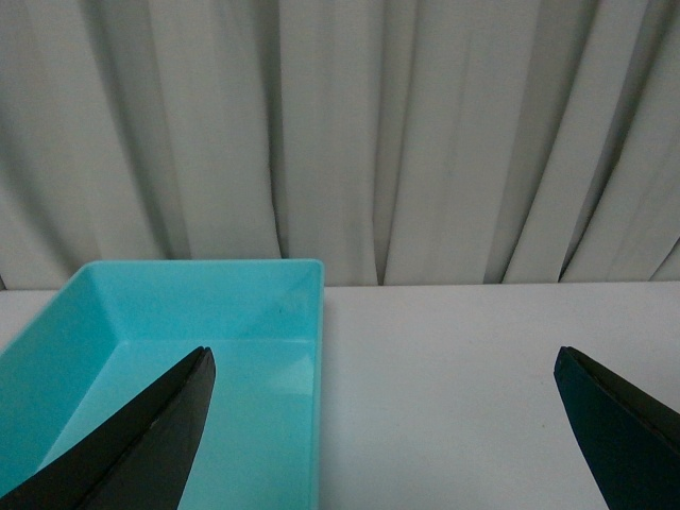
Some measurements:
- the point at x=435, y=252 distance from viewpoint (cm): 54.7
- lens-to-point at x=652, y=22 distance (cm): 42.1
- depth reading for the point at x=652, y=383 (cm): 43.7
